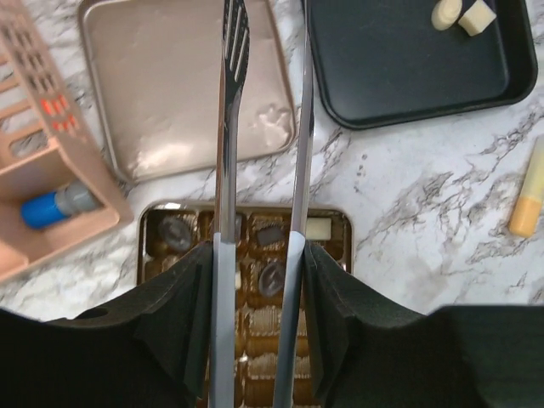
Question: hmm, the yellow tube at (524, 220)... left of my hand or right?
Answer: right

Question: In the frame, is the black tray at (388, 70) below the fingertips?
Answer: no

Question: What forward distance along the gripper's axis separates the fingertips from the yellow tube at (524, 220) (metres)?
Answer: 0.136

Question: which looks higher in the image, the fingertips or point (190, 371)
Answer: the fingertips

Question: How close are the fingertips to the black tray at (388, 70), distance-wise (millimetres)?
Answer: 297

